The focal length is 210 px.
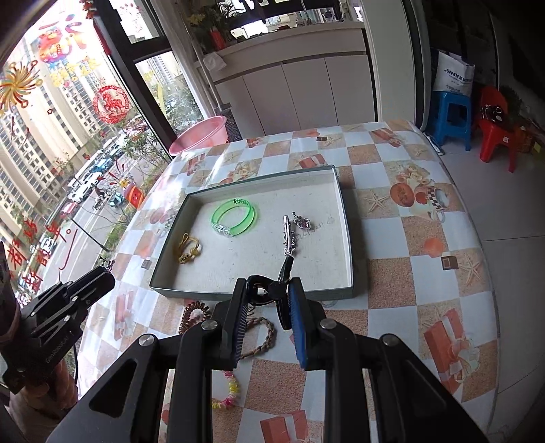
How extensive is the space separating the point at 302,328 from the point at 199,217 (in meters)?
0.37

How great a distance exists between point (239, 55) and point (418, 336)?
5.204ft

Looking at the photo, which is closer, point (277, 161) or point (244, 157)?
point (277, 161)

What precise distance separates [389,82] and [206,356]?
1.47m

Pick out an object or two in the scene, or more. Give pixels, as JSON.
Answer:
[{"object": "brown spiral hair tie", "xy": [190, 313]}, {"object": "braided rope bracelet", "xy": [265, 337]}, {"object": "bangle", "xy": [235, 217]}, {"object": "beaded bracelet", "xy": [231, 388]}, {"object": "pink basin", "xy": [201, 136]}]

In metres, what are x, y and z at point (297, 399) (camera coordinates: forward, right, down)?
(0.173, 0.033, 0.181)

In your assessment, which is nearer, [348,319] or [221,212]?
[348,319]

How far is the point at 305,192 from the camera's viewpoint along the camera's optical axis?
35.0cm

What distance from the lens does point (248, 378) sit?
20.2 cm

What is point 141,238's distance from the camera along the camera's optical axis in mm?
418

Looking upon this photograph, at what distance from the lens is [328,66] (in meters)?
0.99

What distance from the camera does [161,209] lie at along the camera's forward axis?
18.11 inches

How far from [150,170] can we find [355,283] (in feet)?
4.18

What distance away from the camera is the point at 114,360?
0.25 metres

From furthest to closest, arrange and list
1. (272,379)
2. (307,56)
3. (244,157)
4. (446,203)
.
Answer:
(307,56) > (244,157) > (446,203) > (272,379)

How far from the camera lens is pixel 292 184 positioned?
36.4cm

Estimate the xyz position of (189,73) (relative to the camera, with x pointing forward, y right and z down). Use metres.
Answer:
(1.123, -0.561, -1.158)

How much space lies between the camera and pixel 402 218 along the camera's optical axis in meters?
0.26
